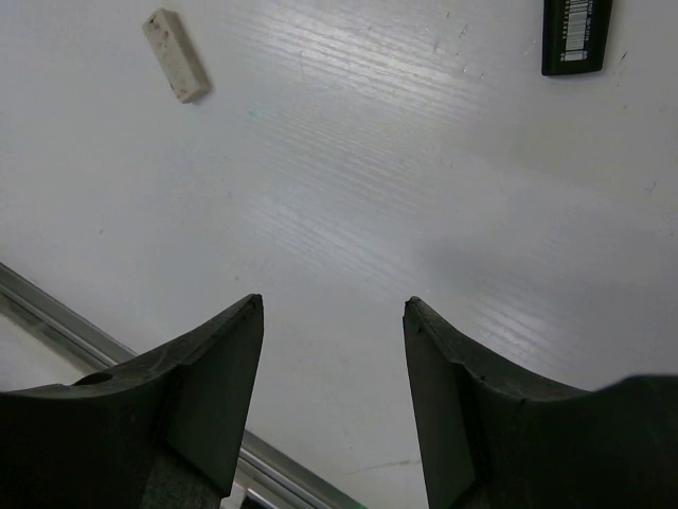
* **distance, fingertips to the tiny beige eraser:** 0.211 m.
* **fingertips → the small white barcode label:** 0.155 m.
